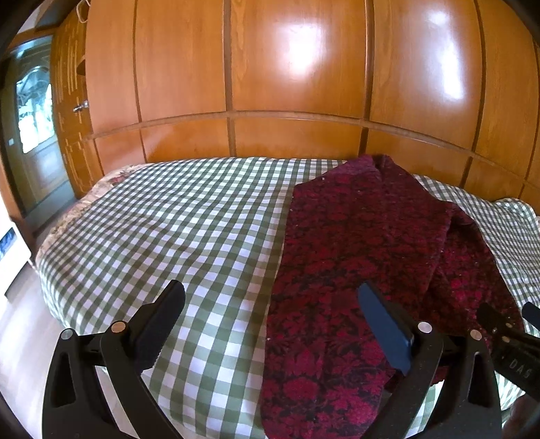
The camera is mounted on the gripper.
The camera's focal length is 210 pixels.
**Question:** Distance from camera: which is greater, the wood panel wall located at x=292, y=79 or pixel x=290, y=360?
[A] pixel x=290, y=360 [B] the wood panel wall located at x=292, y=79
**Answer:** B

**Question:** Looking at this photo, what's the depth of the dark red garment located at x=358, y=255?
[A] 10.7 cm [B] 18.6 cm
**Answer:** B

**Question:** How far is the checked bedspread located at x=175, y=220 from me, looking through this camera?
[A] 36.7 cm [B] 20.3 cm [C] 11.3 cm
**Answer:** A

**Question:** How far apart are the dark red garment located at x=358, y=255 and the wood panel wall located at x=292, y=79 in real space, point to point?
[A] 100.9 cm [B] 49.6 cm [C] 12.0 cm [D] 24.4 cm
**Answer:** B

**Question:** Of pixel x=123, y=190 and pixel x=282, y=204, which sits deeper in the scene?
[A] pixel x=123, y=190 [B] pixel x=282, y=204
**Answer:** A

**Question:** What's the distance from my viewpoint to pixel x=218, y=285?
[A] 48.0 cm [B] 25.1 cm
**Answer:** B

**Question:** I'm checking: pixel x=257, y=99 further than 30 cm from the camera?
[A] No [B] Yes
**Answer:** B

**Question:** Give me the direct distance from pixel x=257, y=99 to the checked bedspread located at x=175, y=220.
[A] 19.7 cm [B] 39.6 cm
**Answer:** B

